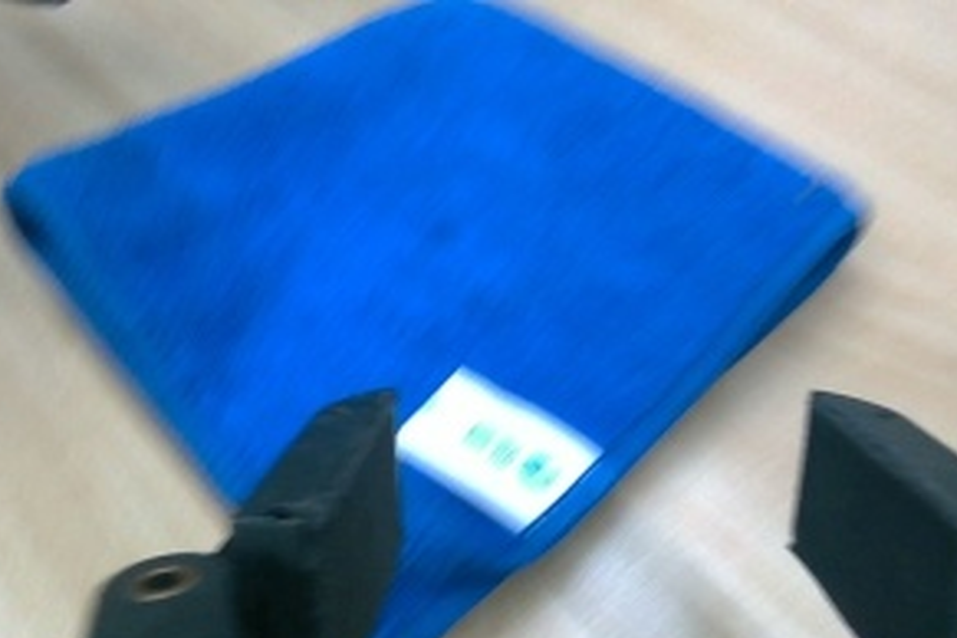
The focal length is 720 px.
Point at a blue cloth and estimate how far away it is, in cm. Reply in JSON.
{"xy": [439, 205], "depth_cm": 17.6}
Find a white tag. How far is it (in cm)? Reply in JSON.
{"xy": [485, 442], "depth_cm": 14.1}
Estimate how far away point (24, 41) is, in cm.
24.8
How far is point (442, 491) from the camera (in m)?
0.136
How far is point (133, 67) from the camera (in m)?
0.237
